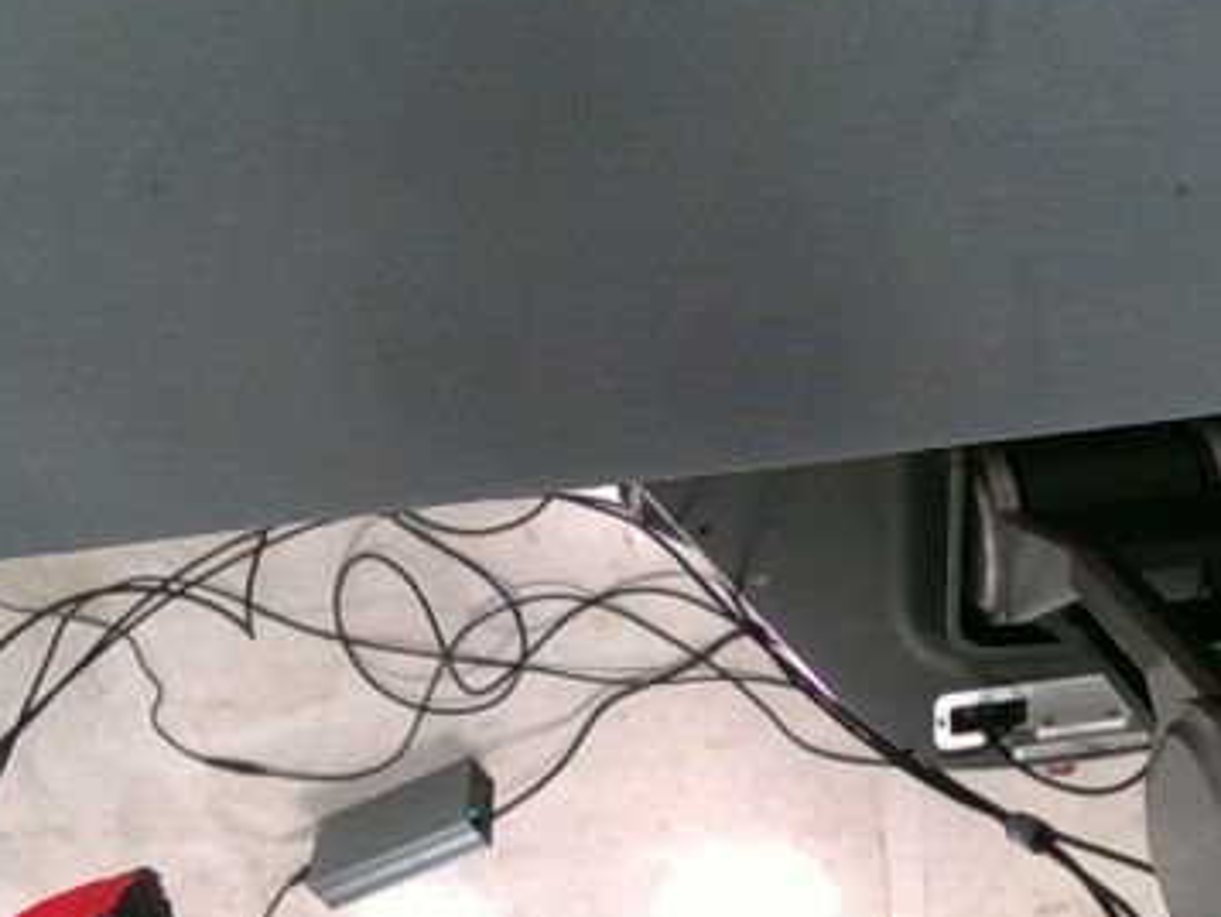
Prompt: What distance separates the small grey box from the camera? No need to be exact.
Response: Approx. 5 ft

Prompt: Is the breadth of the small grey box smaller than 0.53 ft? Reply YES or NO.
Response: YES

